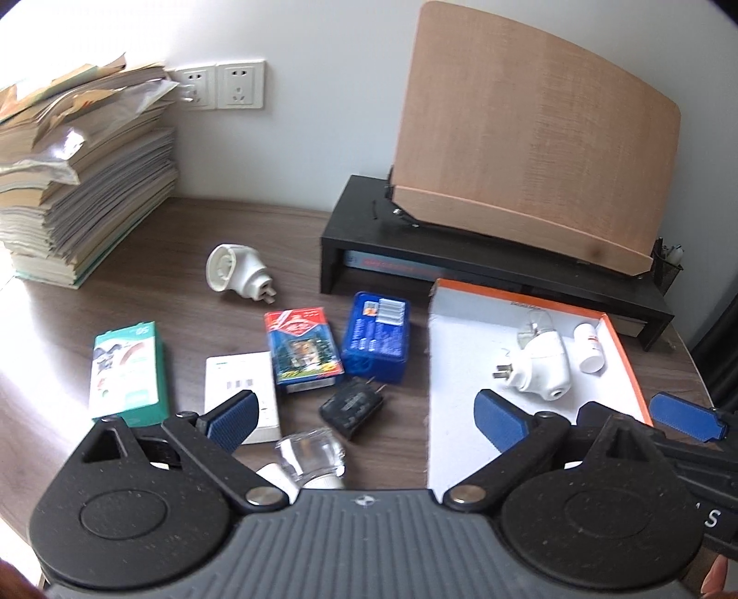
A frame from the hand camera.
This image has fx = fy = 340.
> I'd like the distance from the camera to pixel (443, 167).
~36.0 cm.
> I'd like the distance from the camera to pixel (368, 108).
~44.1 cm.
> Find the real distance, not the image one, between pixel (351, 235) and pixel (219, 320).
~16.9 cm.
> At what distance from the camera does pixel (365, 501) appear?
~6.0 cm.
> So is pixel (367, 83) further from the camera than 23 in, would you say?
No.
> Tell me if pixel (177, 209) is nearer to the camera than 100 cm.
Yes.
